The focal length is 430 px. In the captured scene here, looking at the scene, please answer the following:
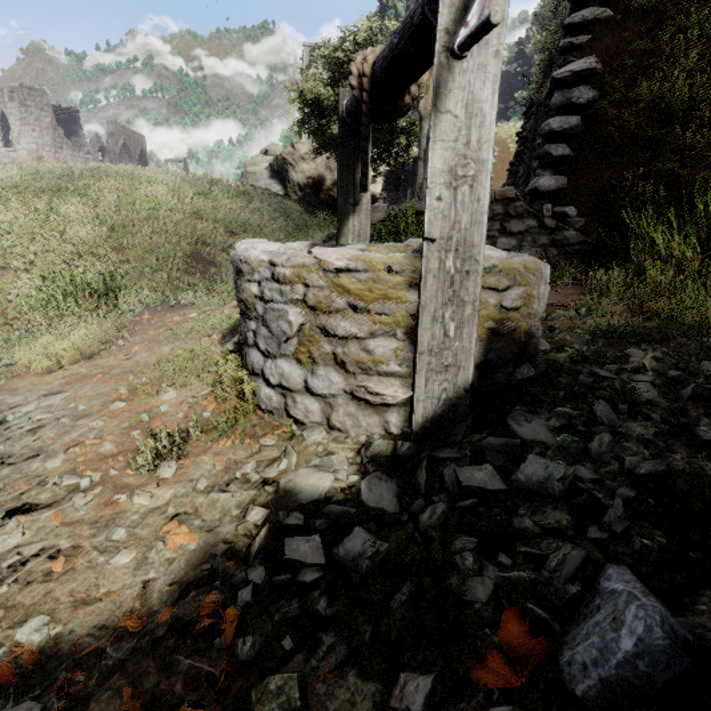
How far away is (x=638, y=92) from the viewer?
4243 mm

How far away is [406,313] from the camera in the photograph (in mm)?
1979

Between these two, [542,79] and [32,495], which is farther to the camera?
[542,79]

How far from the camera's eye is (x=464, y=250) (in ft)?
6.19

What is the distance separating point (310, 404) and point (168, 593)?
40.8 inches

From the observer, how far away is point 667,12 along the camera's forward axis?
13.5 ft

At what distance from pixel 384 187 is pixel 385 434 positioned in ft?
80.6

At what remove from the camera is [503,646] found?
1.18 m

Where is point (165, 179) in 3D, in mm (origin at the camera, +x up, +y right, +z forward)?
(4267, -4588, 9860)

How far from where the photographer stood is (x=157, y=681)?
3.96 feet

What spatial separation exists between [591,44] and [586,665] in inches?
214

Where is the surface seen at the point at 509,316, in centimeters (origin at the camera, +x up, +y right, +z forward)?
(20, 75, 215)

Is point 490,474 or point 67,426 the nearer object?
point 490,474

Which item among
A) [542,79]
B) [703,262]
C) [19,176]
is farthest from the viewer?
[19,176]

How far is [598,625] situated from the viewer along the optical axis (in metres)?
1.10

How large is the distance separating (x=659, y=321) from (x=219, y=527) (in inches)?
111

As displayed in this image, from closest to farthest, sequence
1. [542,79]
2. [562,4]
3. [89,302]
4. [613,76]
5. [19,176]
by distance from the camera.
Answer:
[613,76]
[562,4]
[89,302]
[542,79]
[19,176]

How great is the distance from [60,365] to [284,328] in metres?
3.11

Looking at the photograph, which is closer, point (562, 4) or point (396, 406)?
point (396, 406)

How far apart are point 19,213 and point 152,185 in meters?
2.79

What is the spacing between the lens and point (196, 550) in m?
1.62

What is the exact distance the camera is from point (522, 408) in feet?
7.35

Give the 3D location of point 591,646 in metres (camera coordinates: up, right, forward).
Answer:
(-0.68, 0.55, 1.06)
